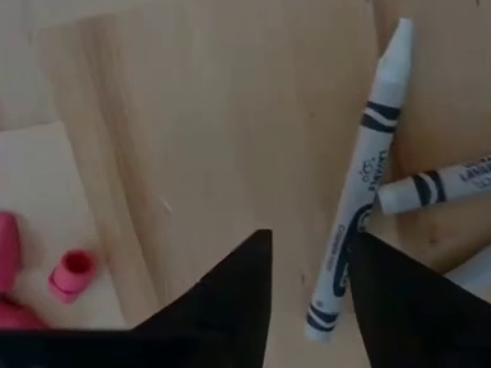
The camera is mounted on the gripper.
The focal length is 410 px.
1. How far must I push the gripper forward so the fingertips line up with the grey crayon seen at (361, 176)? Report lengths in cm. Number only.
0.7
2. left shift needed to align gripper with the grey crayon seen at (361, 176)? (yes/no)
no
